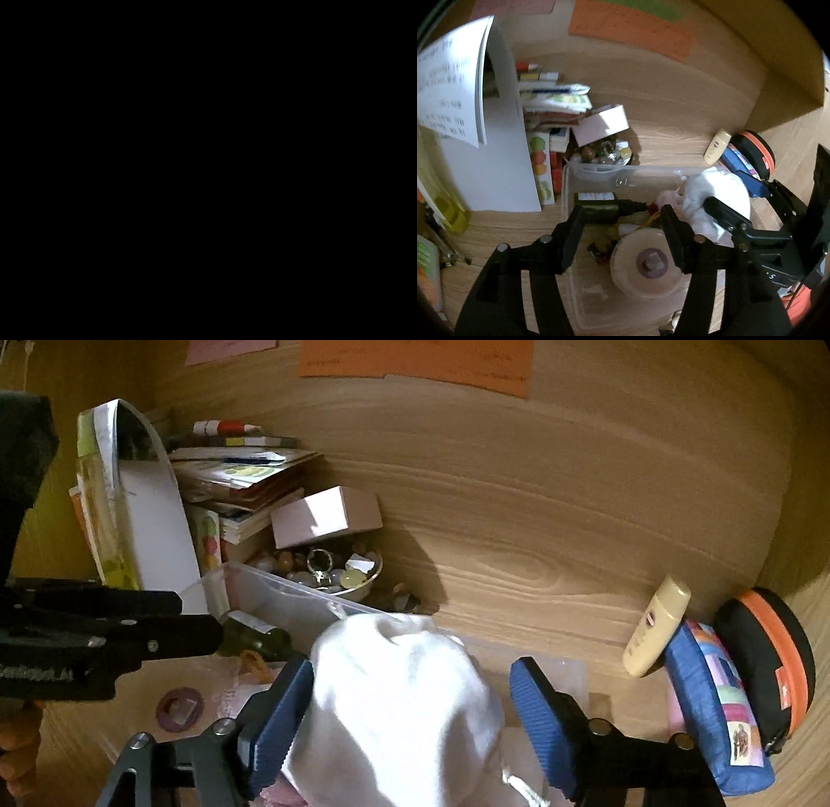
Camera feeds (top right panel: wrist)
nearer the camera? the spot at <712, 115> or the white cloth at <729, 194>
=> The white cloth at <729, 194>
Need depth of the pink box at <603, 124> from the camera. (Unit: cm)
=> 19.8 centimeters
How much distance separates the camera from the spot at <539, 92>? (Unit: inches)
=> 5.5 inches
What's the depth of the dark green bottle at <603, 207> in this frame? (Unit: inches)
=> 7.0 inches
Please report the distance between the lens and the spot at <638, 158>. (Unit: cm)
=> 33.3 centimeters
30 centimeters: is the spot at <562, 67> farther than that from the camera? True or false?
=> False
